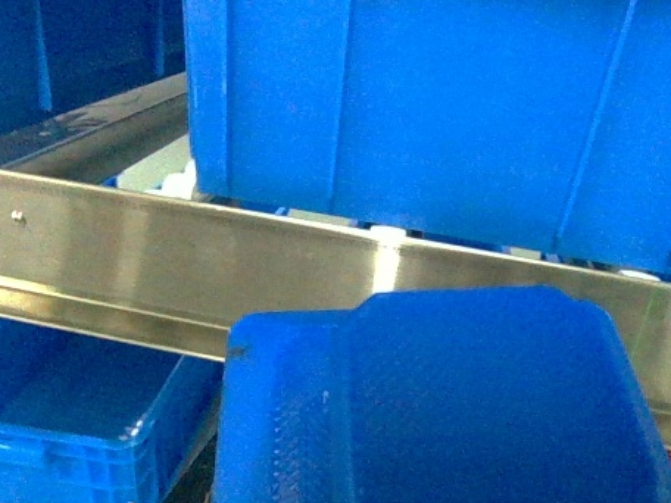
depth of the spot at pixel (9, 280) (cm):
37
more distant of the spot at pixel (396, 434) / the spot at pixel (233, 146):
spot at pixel (233, 146)
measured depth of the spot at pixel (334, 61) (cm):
33
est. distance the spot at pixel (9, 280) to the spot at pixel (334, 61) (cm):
23
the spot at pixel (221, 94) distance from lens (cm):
34
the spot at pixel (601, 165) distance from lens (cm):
32
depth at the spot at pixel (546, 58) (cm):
30
